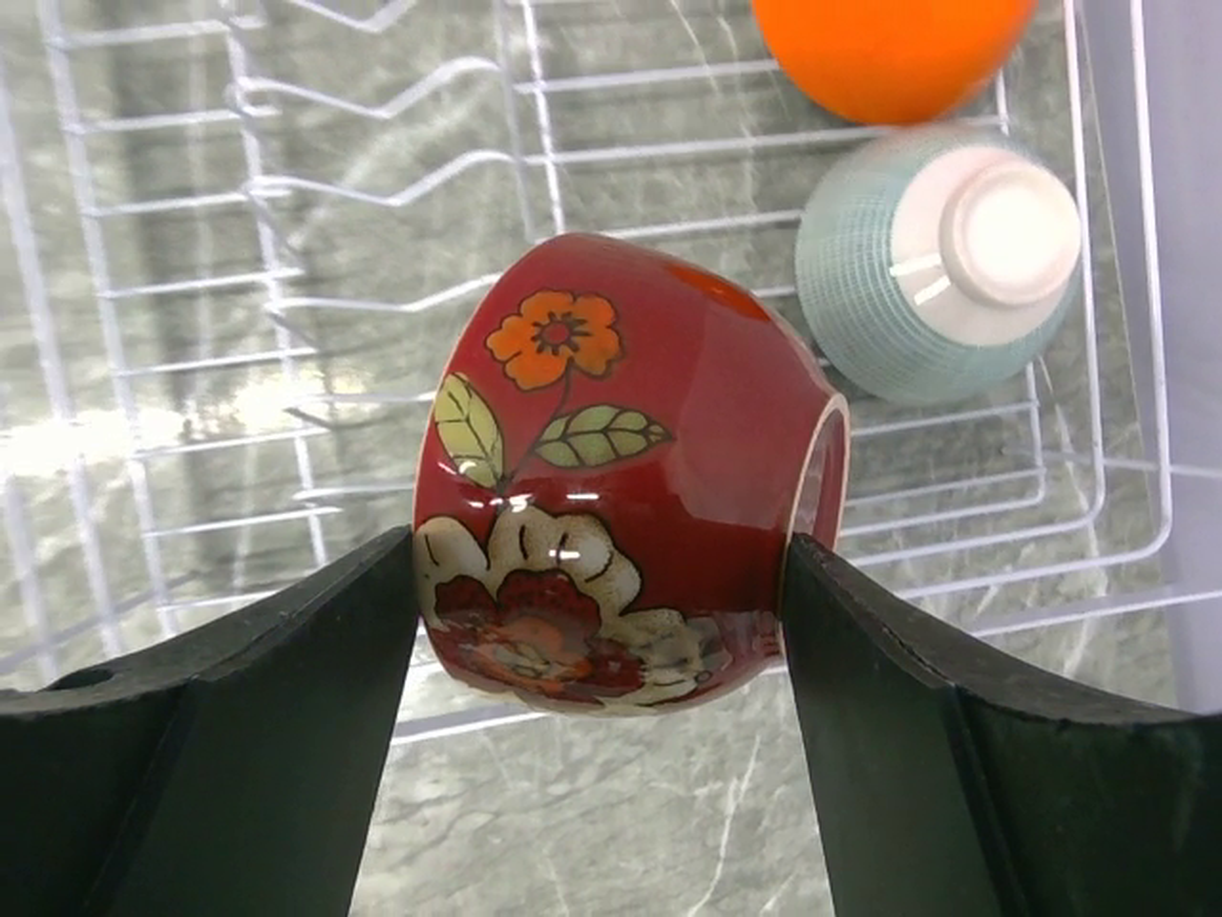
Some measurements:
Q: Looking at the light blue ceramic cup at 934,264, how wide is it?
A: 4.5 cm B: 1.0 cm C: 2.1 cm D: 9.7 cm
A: D: 9.7 cm
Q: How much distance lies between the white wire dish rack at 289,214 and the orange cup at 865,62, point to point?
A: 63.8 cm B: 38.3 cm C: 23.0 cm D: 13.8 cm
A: C: 23.0 cm
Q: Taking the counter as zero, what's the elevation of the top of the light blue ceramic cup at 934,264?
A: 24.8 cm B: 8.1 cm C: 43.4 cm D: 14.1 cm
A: B: 8.1 cm
